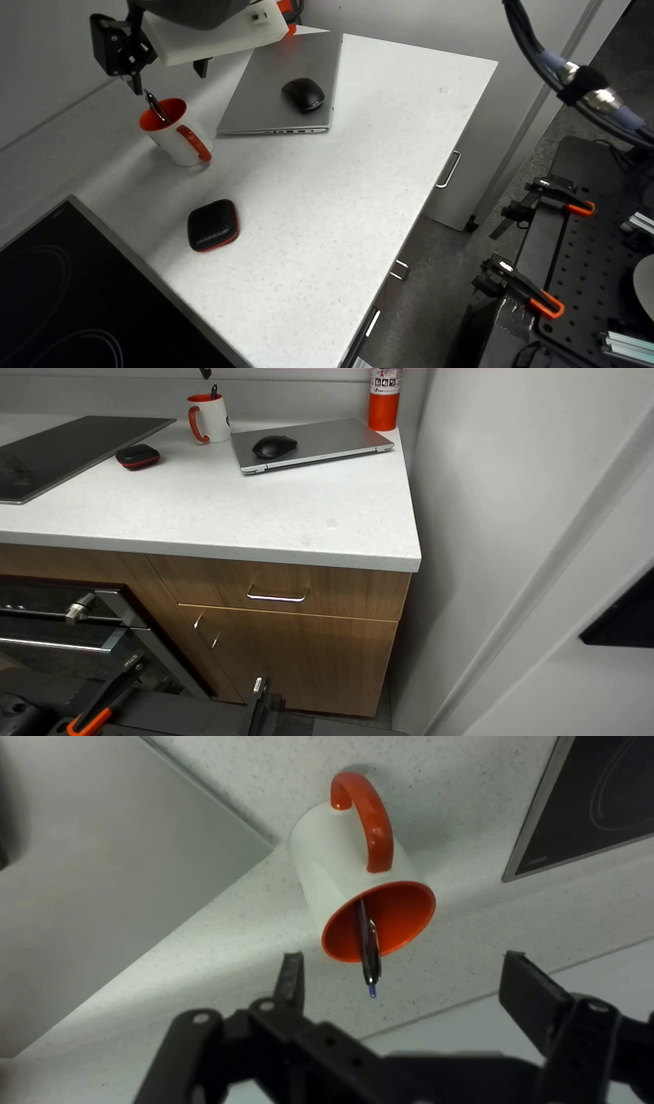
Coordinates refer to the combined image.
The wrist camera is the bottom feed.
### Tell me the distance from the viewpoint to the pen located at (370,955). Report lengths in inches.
It's roughly 10.8 inches from the lens.

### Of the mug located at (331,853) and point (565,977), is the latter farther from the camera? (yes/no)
Yes

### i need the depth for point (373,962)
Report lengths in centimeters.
Around 27.3 centimeters.

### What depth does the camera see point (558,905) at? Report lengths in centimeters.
Close to 47.3 centimeters.

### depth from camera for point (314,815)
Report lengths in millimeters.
I'd estimate 279 millimeters.

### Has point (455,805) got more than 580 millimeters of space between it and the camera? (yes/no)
No

